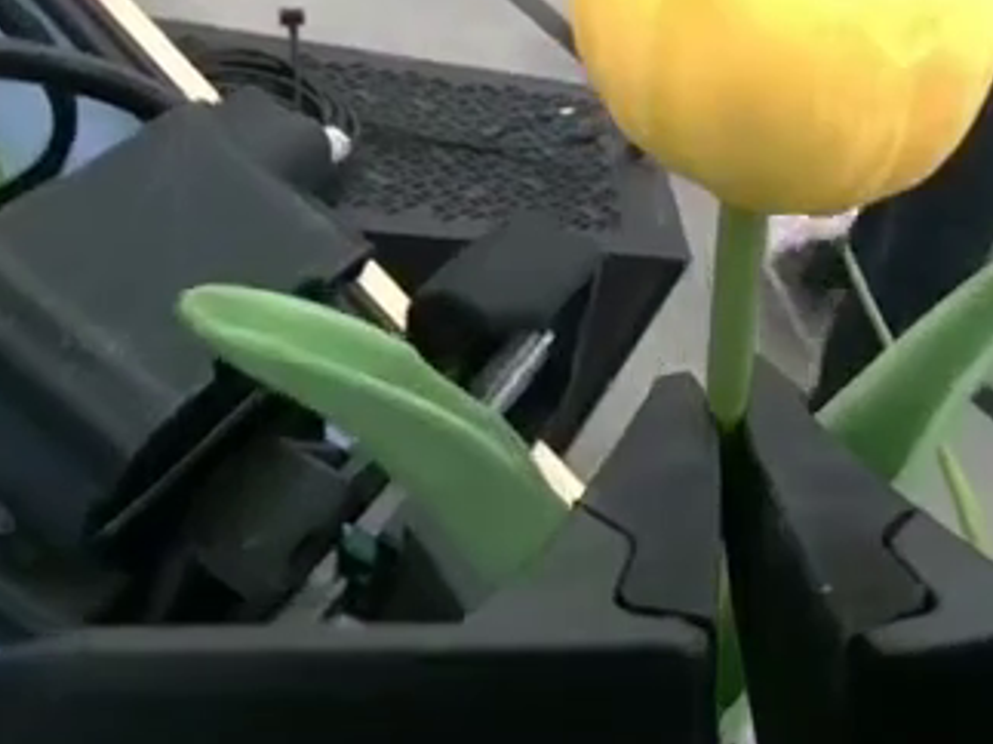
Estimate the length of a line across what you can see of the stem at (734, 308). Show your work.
Real size: about 2.1 cm
Edges: (724, 432), (742, 211)
Size in pixels = sqrt((742 - 724)^2 + (432 - 211)^2) = 222 px
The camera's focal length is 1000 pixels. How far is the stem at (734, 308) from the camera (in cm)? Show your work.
Distance from the camera = focal length * real size / size in pixels = 1000 * 2.1 / 222 = 9.5 cm
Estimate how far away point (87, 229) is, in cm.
13.7
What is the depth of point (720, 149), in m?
0.084
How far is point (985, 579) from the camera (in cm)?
6.4
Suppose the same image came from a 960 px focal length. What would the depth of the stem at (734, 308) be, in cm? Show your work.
Distance from the camera = focal length * real size / size in pixels = 960 * 2.1 / 222 = 9.1 cm
